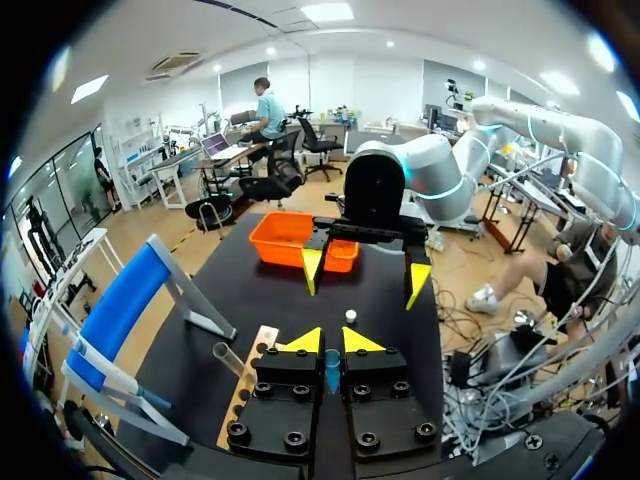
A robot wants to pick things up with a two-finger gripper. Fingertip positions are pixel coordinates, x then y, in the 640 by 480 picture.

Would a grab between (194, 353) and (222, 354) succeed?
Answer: No

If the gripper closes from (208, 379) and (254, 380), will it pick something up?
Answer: No

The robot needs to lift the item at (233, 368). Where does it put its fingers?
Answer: [[220, 370], [241, 348]]

